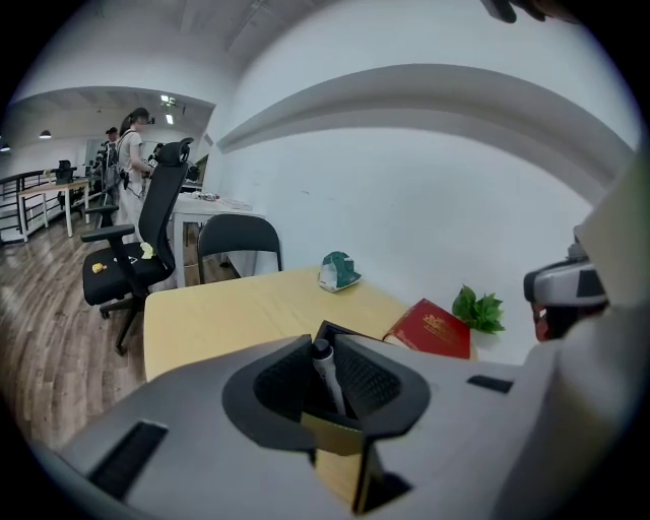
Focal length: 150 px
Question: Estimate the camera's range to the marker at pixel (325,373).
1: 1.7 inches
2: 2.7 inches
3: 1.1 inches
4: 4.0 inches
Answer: 4: 4.0 inches

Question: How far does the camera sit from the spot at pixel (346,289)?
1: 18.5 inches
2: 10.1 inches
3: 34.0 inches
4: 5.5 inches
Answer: 1: 18.5 inches

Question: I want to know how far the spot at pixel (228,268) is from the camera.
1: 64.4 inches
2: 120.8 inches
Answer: 1: 64.4 inches

